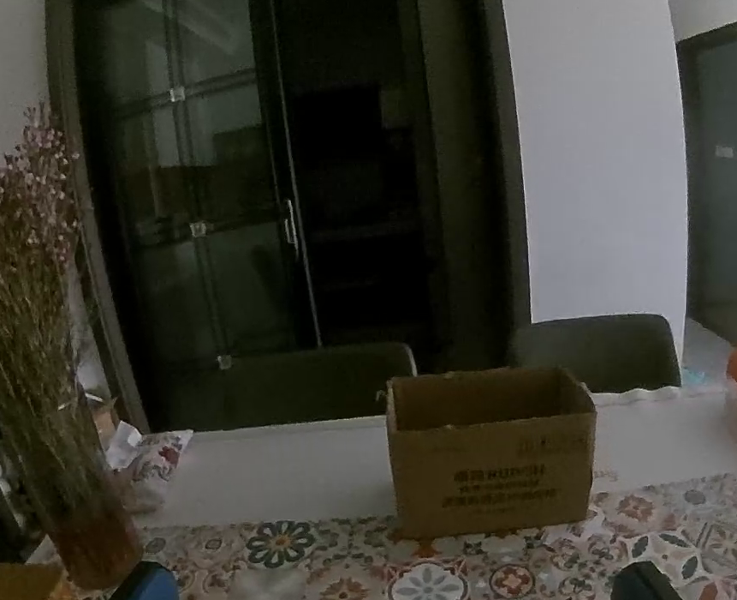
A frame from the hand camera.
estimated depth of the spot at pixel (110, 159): 176 centimeters.
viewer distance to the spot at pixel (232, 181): 177 centimeters.
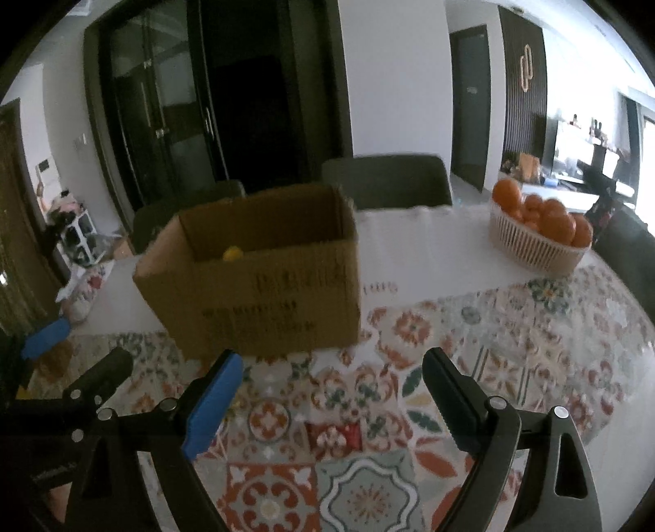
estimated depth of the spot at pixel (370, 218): 54 centimeters.
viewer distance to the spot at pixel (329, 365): 28 centimeters.
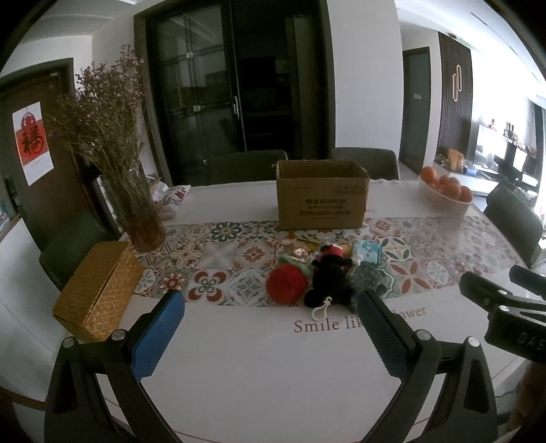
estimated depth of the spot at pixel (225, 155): 85 centimeters.
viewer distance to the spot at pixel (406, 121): 264 centimeters.
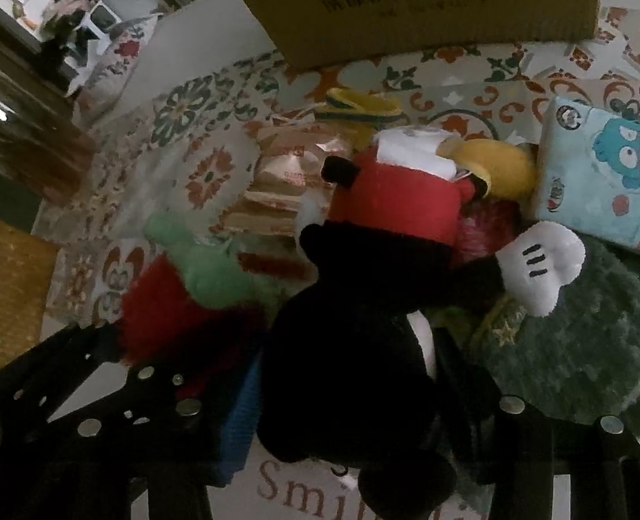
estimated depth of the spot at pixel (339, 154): 19 centimeters.
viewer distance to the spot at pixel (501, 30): 17 centimeters.
